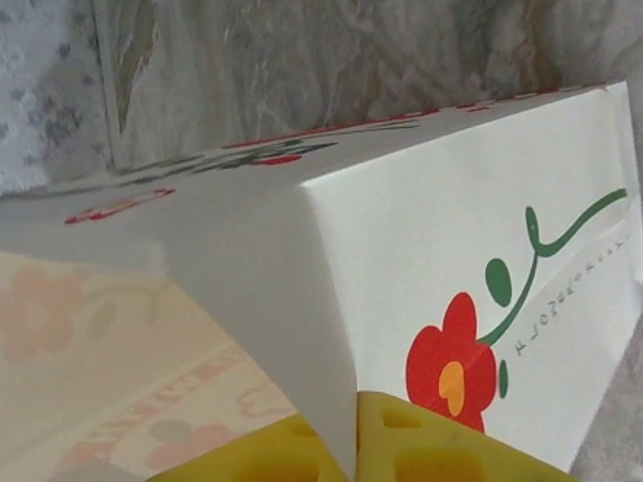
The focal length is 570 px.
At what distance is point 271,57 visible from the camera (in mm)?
385

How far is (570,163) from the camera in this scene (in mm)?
196

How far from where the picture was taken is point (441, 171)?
0.126 metres

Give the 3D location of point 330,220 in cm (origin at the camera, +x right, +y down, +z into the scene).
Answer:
(0.2, -0.4, 9.6)

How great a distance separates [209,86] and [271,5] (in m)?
0.087

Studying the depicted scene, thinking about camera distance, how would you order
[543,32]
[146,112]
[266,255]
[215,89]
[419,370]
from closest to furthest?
1. [266,255]
2. [419,370]
3. [543,32]
4. [215,89]
5. [146,112]

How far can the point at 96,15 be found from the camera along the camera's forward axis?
1.614ft

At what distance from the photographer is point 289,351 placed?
0.281 ft

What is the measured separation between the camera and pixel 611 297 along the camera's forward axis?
9.04 inches

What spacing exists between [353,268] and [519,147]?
0.284ft

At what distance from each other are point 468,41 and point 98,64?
35.9 cm

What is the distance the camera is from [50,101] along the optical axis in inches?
19.38

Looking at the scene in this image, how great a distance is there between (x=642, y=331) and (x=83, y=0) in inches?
19.59

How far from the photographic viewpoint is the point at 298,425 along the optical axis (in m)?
0.081

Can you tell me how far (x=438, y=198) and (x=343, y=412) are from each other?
58 mm

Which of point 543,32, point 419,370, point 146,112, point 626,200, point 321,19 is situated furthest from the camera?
point 146,112

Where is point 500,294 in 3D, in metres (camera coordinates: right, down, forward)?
(0.047, 0.014, 0.149)

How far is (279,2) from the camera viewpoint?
36.6cm

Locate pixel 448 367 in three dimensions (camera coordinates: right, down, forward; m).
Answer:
(0.028, 0.028, 0.126)

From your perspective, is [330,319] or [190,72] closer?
[330,319]

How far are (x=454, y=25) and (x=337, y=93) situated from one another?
90mm

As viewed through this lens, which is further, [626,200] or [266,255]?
[626,200]

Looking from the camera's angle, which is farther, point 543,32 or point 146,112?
point 146,112
